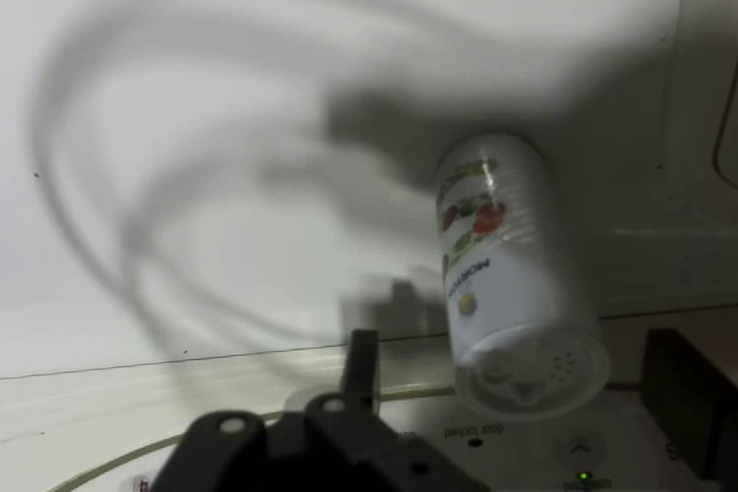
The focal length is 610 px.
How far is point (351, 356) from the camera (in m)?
0.143
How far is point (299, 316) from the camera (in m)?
0.264
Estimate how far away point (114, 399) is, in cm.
27.9
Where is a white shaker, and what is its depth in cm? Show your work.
Location: (506, 270)
Edge pixels: (443, 287), (576, 267)
Span in the image = √((576 − 443)² + (287 − 267)²) = 134 px
True span ≈ 3.7 cm
Depth = focal length × true span ÷ span in the image = 610 × 3.7 ÷ 134 = 16.8 cm
